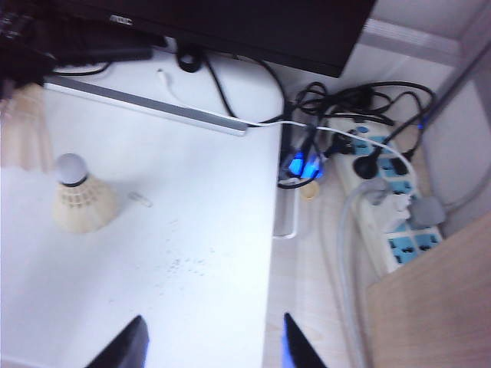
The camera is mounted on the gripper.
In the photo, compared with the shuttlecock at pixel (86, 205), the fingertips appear lower.
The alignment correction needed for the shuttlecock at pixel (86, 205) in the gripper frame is 152 millimetres to the left and 112 millimetres down.
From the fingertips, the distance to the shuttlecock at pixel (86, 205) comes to 282 millimetres.
